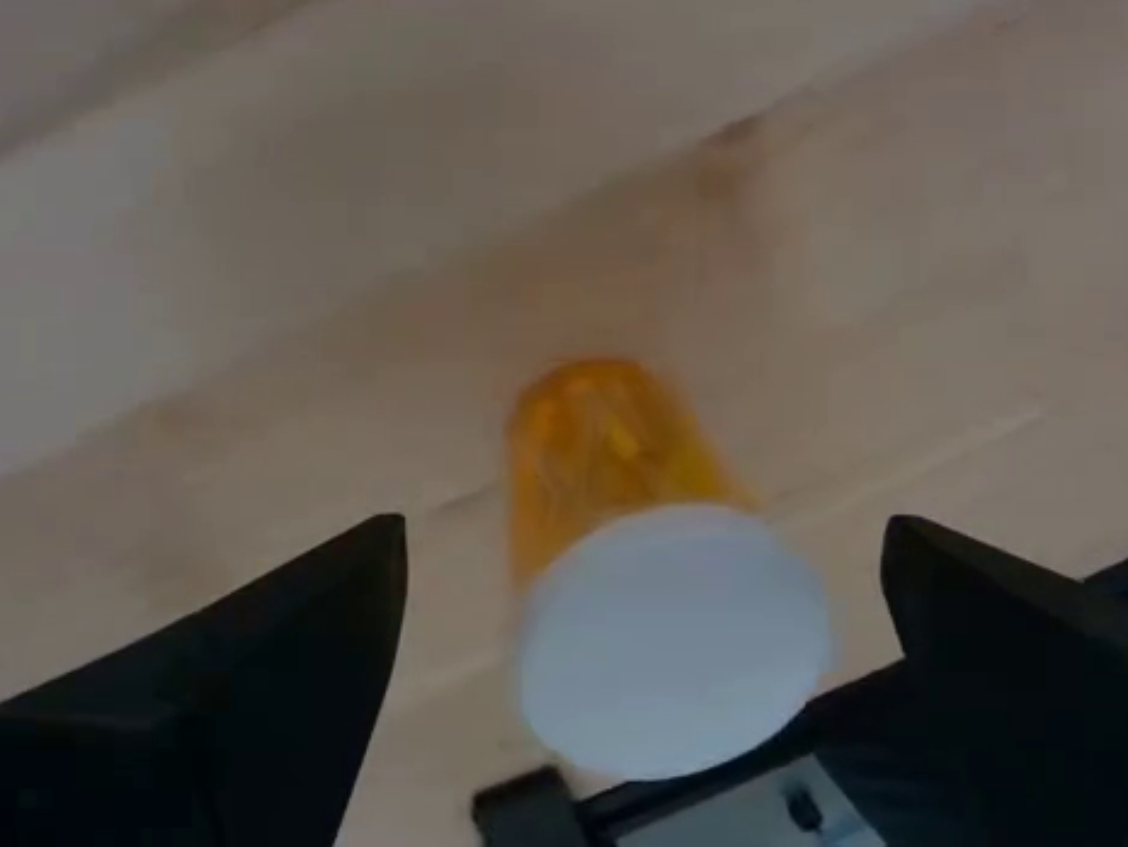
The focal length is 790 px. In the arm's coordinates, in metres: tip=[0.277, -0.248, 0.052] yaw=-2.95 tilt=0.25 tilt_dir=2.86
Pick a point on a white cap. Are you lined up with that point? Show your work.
White cap: pixel (641, 578)
Going straight down, the gripper lands at: (658, 554)
Gap right in the image ≈ -0.004 m
Gap up in the image ≈ 0.001 m
Image right, in the arm's axes = (cos(yaw), sin(yaw)) = (cos(-2.95), sin(-2.95)) = (-0.982, -0.190)
Image up, in the arm's axes = (-sin(yaw), cos(yaw)) = (0.190, -0.982)
Move = gap right × image right + gap up × image up = -0.004 × (-0.982, -0.190) + 0.001 × (0.190, -0.982) = (0.004, 0.000) m
Goal = tip + move = (0.277, -0.248) + (0.004, 0.000) = (0.281, -0.248) m
Length of the move = √(0.004² + 0.000²) = 0.004 m
Lined up (within 0.02 m)? 0.004 < 0.02, so yes
